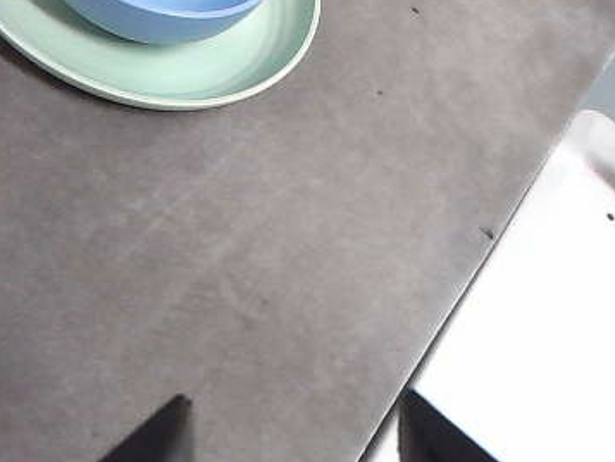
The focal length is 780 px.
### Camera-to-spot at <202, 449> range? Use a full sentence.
Seen from the camera, the spot at <202, 449> lies at a depth of 33.9 centimeters.

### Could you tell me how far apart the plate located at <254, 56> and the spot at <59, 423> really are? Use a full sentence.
Taking depth into account, the plate located at <254, 56> and the spot at <59, 423> are 22.4 centimeters apart.

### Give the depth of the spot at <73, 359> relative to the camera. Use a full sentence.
The camera's distance to the spot at <73, 359> comes out to 33.2 centimeters.

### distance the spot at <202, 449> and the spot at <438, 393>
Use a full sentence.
Measured point to point, the spot at <202, 449> and the spot at <438, 393> are 12.6 centimeters apart.

